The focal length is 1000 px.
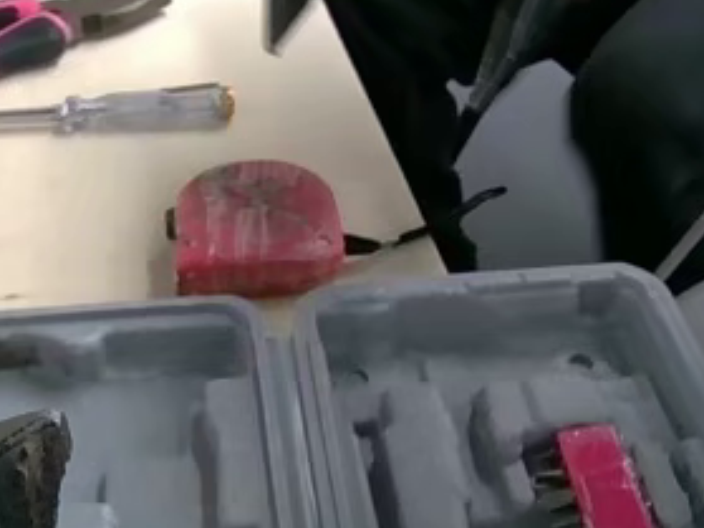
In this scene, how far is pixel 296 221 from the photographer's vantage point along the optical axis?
0.330 meters

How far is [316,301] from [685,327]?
10.8 centimetres

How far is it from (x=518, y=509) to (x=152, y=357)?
11.3 cm

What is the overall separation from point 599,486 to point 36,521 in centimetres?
18.4

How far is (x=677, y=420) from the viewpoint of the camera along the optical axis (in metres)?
0.269

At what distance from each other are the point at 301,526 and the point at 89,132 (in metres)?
0.211

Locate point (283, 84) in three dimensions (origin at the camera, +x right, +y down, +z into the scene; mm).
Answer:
(-28, -74, 416)

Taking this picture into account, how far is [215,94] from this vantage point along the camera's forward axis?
39.4 centimetres

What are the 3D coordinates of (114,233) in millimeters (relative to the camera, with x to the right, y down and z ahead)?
(-82, -10, 341)

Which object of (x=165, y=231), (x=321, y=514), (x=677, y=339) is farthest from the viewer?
(x=165, y=231)

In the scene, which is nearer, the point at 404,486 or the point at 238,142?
the point at 404,486

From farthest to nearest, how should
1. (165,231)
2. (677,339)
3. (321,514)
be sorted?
(165,231)
(677,339)
(321,514)

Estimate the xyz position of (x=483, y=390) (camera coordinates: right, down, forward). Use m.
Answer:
(0.037, 0.036, 0.275)

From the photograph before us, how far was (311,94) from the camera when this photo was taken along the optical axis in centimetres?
41.2

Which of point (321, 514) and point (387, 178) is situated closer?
point (321, 514)

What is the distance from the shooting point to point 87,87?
1.353 feet

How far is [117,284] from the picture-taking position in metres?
0.321

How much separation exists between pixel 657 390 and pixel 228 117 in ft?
0.661

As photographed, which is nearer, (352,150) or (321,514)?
(321,514)

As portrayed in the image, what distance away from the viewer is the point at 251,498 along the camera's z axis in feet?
0.790

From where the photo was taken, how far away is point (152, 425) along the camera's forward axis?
26.9cm

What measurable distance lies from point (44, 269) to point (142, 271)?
0.033 m

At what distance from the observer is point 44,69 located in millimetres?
421
